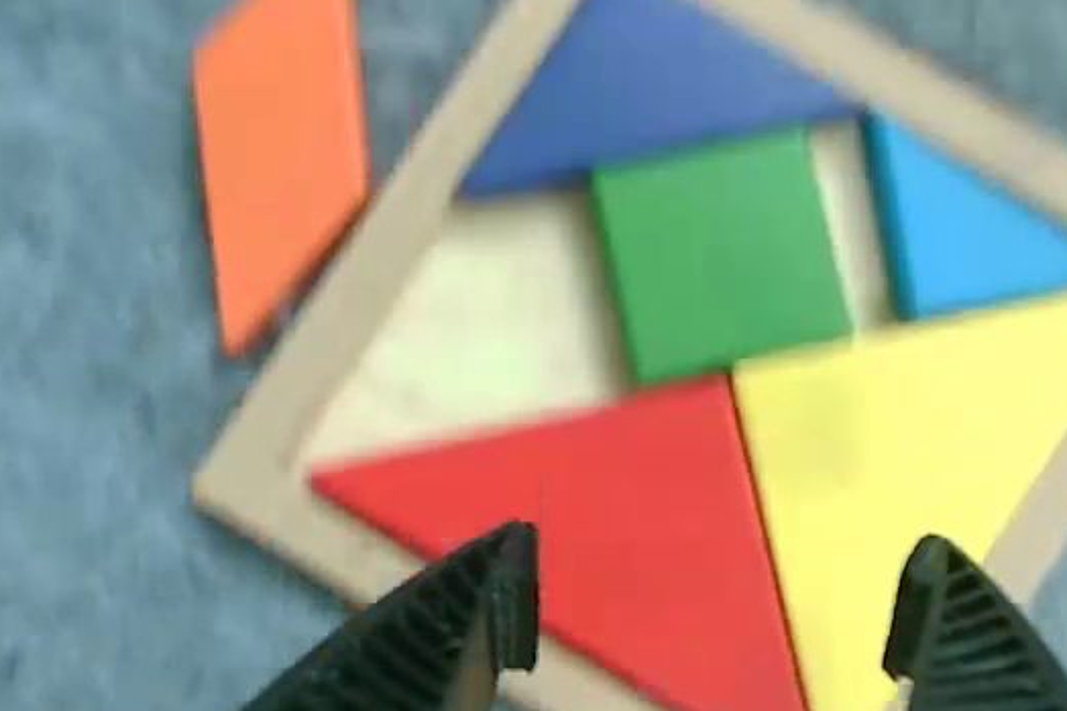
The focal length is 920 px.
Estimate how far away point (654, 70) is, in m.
0.15
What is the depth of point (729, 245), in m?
0.14
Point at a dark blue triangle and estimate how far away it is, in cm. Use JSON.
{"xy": [646, 68], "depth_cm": 14.7}
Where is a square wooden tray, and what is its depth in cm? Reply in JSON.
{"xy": [418, 192], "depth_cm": 14.8}
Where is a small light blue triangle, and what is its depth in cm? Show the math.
Location: (958, 231)
Edges: (922, 317), (1000, 186)
Span in the image = √((1000 - 922)² + (317 - 186)²) = 152 px
Real span ≈ 2.4 cm
Depth = focal length · real span / span in the image = 920 · 2.4 / 152 = 14.5 cm
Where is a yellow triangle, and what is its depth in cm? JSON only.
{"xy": [919, 436], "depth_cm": 14.4}
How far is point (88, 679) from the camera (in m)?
0.15
